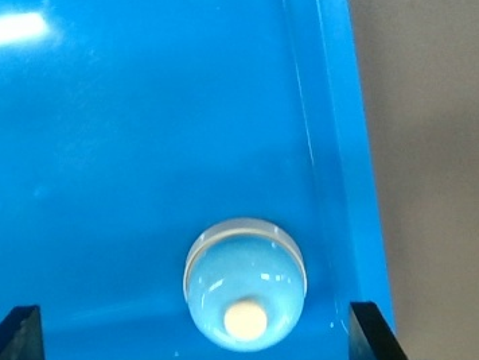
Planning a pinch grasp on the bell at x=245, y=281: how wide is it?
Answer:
approximately 6 centimetres
